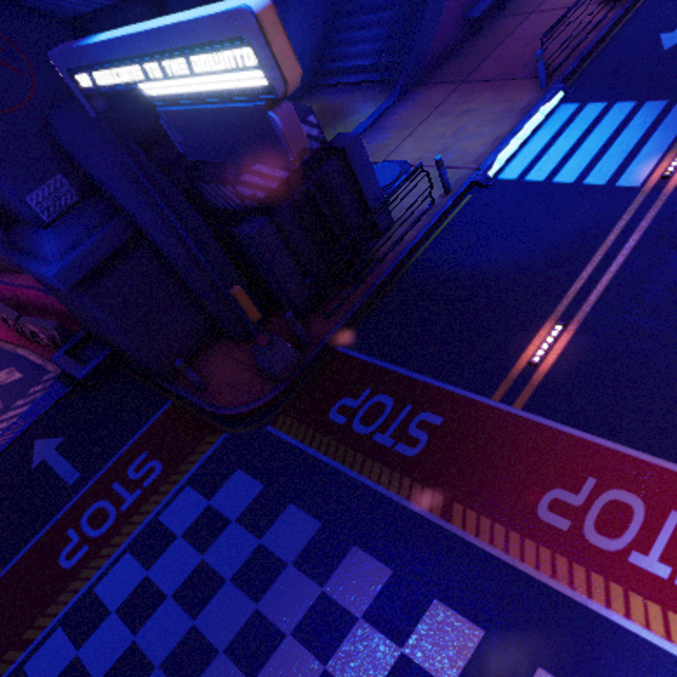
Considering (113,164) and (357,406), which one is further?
(113,164)

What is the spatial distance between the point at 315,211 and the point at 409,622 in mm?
9769

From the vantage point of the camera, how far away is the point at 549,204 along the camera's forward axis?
46.7 feet

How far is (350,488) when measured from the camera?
1050 cm

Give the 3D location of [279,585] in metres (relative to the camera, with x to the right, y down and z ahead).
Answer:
(-1.04, 4.46, 9.61)

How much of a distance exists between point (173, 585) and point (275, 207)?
8691 mm

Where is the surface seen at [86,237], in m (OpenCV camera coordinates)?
(-5.53, -2.12, 13.21)

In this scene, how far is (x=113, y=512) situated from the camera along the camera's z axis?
12788 millimetres

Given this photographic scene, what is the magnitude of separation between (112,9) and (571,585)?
12.7 meters

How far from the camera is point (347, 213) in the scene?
15081 mm

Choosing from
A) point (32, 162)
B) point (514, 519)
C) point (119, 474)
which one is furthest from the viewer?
point (119, 474)

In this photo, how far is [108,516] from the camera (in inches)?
503

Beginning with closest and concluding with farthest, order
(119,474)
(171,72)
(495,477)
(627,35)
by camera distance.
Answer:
(171,72) → (495,477) → (119,474) → (627,35)

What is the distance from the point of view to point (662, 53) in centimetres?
1719

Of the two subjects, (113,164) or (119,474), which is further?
(119,474)

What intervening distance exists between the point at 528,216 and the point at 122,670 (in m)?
13.4

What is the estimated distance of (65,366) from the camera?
1770 cm

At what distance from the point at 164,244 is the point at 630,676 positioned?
12128mm

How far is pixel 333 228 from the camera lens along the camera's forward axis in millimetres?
14449

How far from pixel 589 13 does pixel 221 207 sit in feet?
51.9

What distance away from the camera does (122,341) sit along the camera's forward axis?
15.1 meters

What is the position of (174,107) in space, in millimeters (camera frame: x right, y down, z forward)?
(-2104, -2970, 7966)
